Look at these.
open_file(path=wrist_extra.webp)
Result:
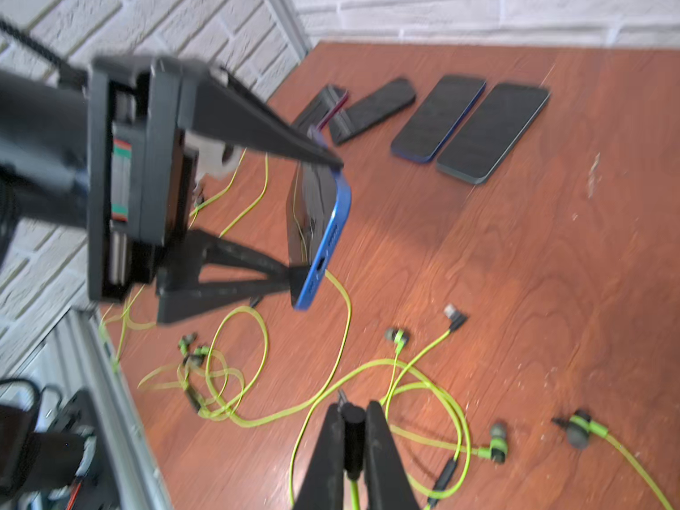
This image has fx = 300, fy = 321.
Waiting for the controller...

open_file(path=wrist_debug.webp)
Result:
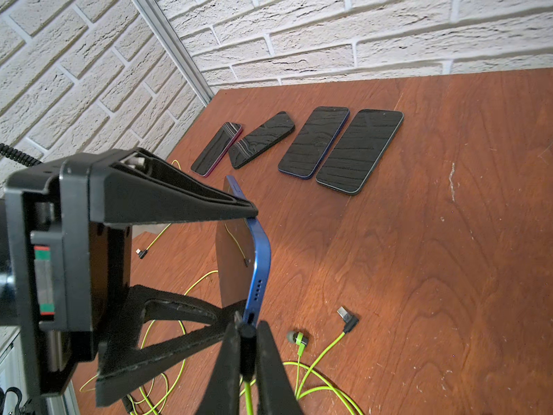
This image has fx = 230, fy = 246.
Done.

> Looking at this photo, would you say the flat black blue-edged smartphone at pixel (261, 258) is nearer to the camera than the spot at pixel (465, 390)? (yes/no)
yes
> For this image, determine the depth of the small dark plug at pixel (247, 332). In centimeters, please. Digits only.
8.3
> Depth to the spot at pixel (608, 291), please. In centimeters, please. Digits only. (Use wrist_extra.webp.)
23.8
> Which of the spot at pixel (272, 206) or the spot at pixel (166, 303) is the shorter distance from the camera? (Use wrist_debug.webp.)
spot at pixel (166, 303)
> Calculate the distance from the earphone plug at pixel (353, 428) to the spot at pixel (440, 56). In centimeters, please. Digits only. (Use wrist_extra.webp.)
54.2
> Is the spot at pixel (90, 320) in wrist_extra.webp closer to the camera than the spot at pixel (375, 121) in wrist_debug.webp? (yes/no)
no
